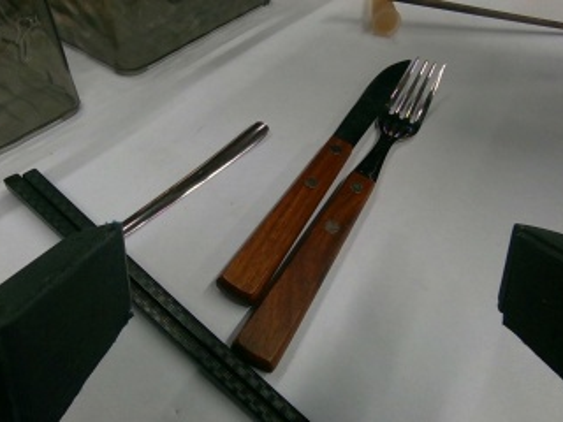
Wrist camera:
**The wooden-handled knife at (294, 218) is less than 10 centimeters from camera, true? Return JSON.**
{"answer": false}

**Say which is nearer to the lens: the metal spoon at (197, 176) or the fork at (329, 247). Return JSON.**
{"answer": "fork"}

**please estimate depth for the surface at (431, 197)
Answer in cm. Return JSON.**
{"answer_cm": 18.8}

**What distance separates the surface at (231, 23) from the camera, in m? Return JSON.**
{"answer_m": 0.267}

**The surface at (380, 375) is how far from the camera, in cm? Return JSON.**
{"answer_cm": 13.2}

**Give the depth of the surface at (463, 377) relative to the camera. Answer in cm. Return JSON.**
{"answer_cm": 13.5}

